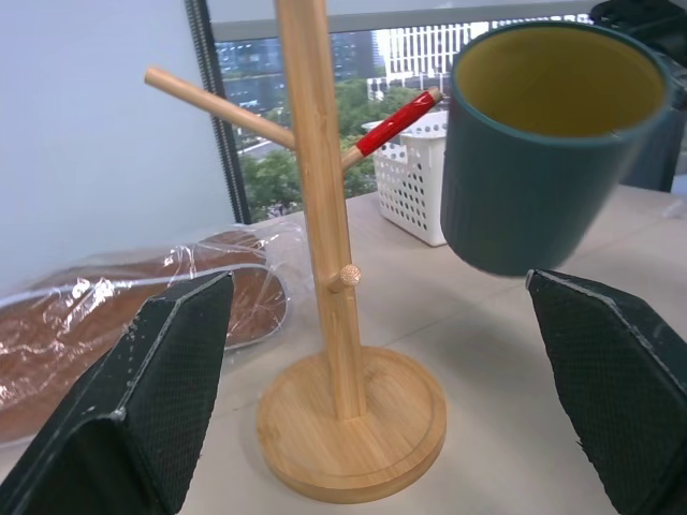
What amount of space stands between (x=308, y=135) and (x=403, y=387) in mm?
182

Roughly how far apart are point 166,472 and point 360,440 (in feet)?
0.690

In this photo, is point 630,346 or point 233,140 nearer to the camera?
point 630,346

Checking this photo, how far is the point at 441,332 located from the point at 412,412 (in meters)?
0.110

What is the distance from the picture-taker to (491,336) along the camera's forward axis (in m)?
0.356

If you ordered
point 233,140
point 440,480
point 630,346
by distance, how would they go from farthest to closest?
1. point 233,140
2. point 440,480
3. point 630,346

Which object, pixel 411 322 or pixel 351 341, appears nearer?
pixel 351 341

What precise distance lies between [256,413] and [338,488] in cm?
9.2

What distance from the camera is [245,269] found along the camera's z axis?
1.182ft

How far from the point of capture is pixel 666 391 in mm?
60

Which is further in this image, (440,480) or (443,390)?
(443,390)

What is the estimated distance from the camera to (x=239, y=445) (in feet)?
0.896

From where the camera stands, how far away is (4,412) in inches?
10.59

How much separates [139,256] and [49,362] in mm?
114

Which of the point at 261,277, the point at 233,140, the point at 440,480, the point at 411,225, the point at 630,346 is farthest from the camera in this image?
the point at 233,140

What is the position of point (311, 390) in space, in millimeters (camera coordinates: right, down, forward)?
(-22, 93, 298)

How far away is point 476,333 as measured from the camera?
361 mm

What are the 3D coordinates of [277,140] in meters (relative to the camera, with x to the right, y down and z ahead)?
(-0.033, -0.060, 0.213)

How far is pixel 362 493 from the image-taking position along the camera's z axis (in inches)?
9.04

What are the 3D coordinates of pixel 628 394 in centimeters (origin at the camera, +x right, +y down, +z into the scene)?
(4.6, 2.2, 6.7)

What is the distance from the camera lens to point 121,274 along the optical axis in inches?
13.04

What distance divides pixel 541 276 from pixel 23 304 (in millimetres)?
331

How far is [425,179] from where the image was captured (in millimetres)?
497
